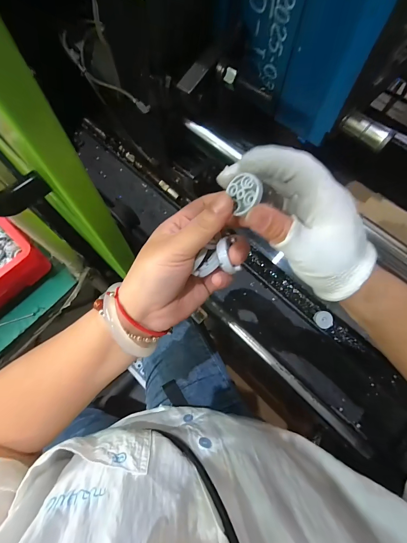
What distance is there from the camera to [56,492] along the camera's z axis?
19.2 cm

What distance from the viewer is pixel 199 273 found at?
0.717 ft

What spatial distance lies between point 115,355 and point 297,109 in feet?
1.36

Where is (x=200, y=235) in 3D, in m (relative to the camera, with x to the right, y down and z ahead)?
(-0.002, -0.026, 0.192)

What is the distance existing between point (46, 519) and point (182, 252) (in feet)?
0.63

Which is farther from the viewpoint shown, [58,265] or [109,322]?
[58,265]

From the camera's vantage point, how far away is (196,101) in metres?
0.36

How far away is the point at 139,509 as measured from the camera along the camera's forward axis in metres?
0.18

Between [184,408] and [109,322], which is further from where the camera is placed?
[184,408]

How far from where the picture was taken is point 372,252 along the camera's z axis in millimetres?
202

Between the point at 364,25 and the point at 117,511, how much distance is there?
1.572 ft

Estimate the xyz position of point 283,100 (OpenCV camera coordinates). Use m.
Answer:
(0.120, -0.257, 0.403)

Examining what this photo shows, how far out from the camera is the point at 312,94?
36.6 centimetres

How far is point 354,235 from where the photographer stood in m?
0.19

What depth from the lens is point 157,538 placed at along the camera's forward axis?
0.16m

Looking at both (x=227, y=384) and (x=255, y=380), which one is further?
(x=255, y=380)

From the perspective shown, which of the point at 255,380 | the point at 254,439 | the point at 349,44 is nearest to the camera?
the point at 254,439

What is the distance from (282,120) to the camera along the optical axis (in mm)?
428

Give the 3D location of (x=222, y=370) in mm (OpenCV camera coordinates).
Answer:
(39, 197, 534)

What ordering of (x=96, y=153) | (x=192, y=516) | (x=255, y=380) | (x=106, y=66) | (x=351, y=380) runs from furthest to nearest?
(x=255, y=380) > (x=96, y=153) > (x=106, y=66) > (x=351, y=380) > (x=192, y=516)

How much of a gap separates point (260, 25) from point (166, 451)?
506 mm

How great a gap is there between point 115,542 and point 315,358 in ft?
1.29

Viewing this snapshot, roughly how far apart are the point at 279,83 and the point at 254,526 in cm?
49.8
